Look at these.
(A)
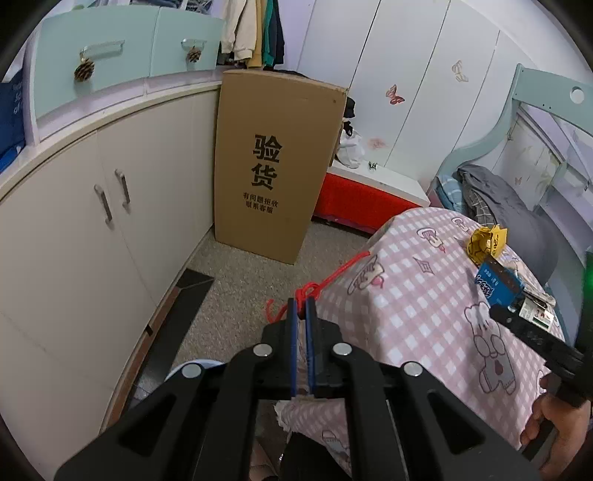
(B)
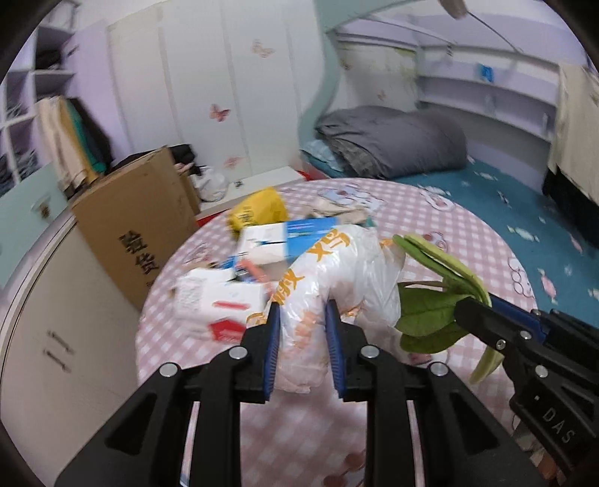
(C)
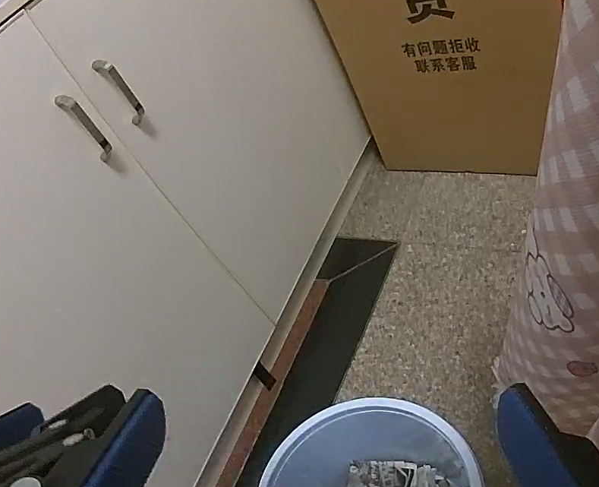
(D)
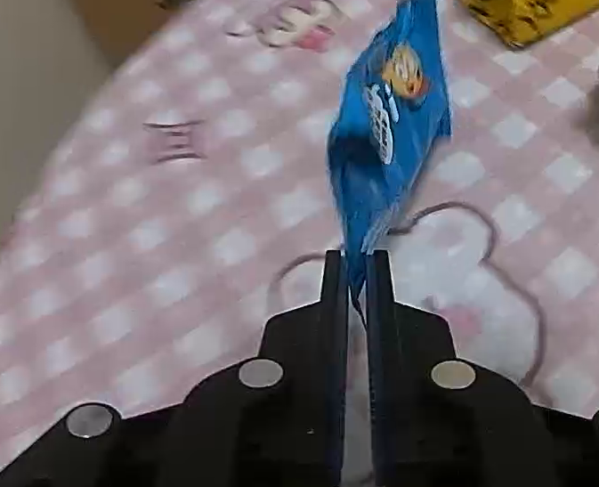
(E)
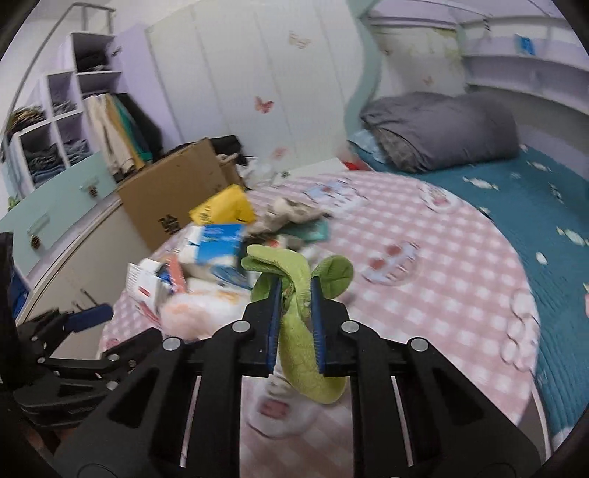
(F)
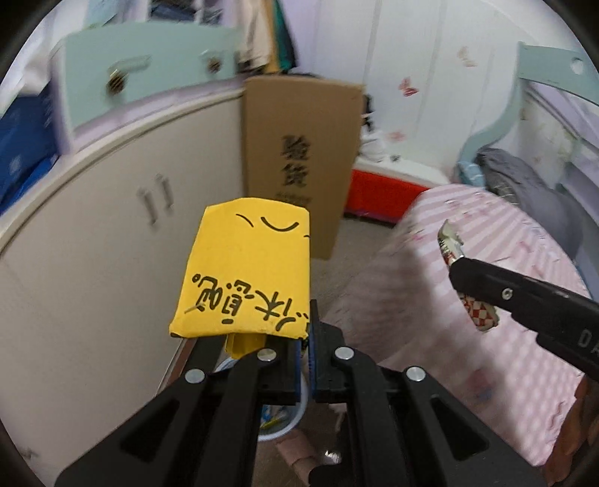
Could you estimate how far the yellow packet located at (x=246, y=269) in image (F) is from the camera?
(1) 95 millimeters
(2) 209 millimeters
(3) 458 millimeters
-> 1
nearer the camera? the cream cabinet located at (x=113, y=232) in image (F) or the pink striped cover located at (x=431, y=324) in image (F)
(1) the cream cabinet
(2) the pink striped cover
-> 2
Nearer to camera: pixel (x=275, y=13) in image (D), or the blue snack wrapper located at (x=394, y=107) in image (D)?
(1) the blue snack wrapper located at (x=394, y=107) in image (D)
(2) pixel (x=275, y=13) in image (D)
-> 1
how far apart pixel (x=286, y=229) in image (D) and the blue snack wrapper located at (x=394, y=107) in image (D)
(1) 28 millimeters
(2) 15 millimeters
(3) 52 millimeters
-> 3
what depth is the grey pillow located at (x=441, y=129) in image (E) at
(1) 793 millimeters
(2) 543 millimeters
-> 1
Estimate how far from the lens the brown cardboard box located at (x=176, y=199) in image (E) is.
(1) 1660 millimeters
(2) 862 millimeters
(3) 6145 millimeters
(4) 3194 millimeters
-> 2
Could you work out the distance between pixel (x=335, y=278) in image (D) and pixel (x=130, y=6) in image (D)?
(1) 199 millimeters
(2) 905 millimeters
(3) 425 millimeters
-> 2
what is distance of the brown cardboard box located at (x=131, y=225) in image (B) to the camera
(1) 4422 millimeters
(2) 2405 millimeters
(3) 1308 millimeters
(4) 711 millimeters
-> 4
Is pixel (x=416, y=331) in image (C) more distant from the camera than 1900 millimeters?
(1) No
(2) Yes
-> 1
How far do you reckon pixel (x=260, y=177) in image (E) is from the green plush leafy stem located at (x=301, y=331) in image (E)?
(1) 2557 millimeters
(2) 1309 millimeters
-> 2
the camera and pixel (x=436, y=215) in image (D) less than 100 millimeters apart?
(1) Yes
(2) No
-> 2
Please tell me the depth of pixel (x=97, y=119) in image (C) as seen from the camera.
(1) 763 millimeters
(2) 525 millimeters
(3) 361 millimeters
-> 2
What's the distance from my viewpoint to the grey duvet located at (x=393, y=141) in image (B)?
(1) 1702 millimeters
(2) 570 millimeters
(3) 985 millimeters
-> 3
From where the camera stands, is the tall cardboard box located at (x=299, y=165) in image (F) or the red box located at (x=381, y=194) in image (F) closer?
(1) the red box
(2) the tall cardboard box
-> 2
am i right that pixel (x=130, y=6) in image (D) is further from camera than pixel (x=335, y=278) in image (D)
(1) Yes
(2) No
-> 1
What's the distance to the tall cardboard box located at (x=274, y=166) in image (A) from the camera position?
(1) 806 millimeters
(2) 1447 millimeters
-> 1
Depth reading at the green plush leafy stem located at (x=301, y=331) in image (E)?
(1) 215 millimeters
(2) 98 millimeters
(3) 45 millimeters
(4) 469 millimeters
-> 2
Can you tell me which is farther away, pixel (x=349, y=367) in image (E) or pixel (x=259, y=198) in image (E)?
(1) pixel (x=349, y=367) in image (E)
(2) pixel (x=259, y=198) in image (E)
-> 2
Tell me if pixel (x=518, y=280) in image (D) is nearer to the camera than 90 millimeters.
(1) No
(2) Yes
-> 1
